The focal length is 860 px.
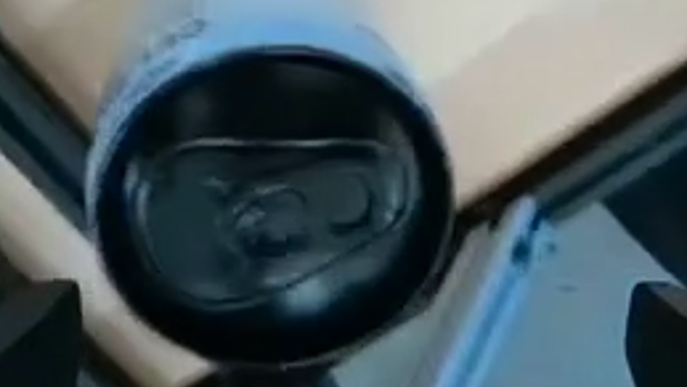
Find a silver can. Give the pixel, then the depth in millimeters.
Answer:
(263,184), 131 millimeters

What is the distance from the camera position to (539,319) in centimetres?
135.3

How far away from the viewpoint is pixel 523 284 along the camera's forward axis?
314 mm

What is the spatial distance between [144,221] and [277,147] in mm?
24

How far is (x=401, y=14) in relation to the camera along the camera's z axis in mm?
289

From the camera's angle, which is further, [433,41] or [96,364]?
[96,364]

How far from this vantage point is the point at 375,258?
0.14 meters

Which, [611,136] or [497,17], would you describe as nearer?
[497,17]

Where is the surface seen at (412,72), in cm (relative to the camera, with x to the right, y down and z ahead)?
(2.3, -4.2, 30.0)

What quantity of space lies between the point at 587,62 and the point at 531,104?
0.079 ft

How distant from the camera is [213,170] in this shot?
12.7 centimetres

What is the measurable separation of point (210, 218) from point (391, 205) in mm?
28

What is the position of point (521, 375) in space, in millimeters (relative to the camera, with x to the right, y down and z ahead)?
(279, 288, 1405)

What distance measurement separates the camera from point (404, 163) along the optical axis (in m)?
0.13

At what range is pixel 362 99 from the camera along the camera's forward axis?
12.5cm

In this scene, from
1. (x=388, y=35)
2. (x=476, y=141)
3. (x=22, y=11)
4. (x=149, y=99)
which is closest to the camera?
(x=149, y=99)

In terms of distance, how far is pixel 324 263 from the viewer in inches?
5.48
